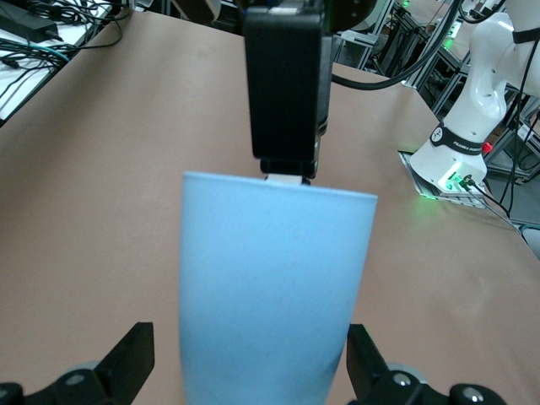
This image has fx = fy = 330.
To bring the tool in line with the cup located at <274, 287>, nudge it right.
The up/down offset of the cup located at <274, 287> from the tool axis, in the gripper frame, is 1.3 inches up.
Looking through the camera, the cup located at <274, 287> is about 5.2 inches away.
